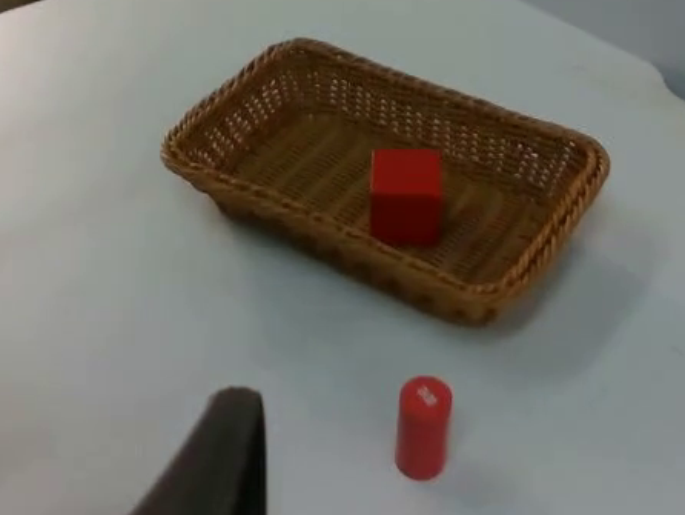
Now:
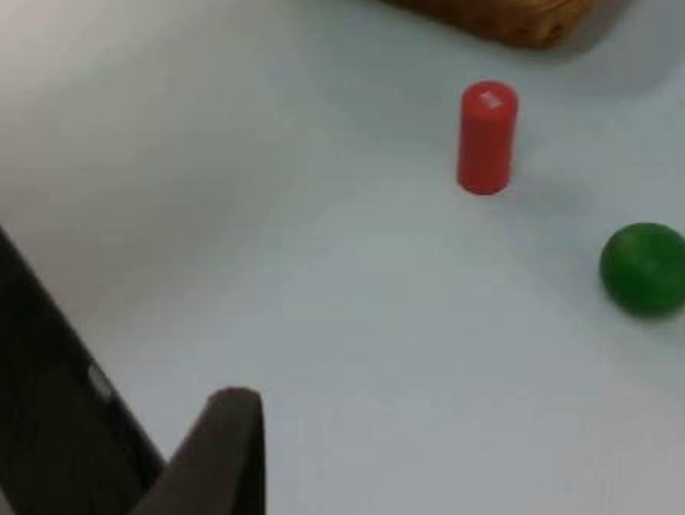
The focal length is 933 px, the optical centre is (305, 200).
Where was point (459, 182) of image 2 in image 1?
[397, 466]
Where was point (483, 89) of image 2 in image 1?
[420, 385]
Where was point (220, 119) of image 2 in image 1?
[174, 388]
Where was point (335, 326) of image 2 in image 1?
out of view
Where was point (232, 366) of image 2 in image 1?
out of view
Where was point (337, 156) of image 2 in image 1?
[283, 432]
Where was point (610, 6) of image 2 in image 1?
[541, 287]
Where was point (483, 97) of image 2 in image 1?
[420, 393]
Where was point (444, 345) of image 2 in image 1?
out of view
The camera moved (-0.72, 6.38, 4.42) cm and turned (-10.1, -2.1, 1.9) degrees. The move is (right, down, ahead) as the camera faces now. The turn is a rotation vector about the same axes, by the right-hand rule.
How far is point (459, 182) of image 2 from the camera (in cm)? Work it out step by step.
Match in image 1: (397, 466)
Lens distortion: small
Corrected for the turn = (397, 466) rotated by (10.1, 2.1, -1.9) degrees = (434, 292)
Disparity in y = 292 − 182 = 110 px
Pixels from centre = 292 − 200 = 92 px
Depth = (focal length × move down − pixels from centre × move ahead) ÷ disparity = (933 × 6.38 − 92 × 4.42) ÷ 110 = (5952.54 − 406.64) ÷ 110 = 5545.9 ÷ 110 = 50.4 cm
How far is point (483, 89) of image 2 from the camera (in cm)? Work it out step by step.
Match in image 1: (420, 385)
Lens distortion: small
Corrected for the turn = (420, 385) rotated by (10.1, 2.1, -1.9) degrees = (456, 214)
Disparity in y = 214 − 89 = 125 px
Pixels from centre = 214 − 200 = 14 px
Depth = (focal length × move down − pixels from centre × move ahead) ÷ disparity = (933 × 6.38 − 14 × 4.42) ÷ 125 = (5952.54 − 61.88) ÷ 125 = 5890.66 ÷ 125 = 47.1 cm
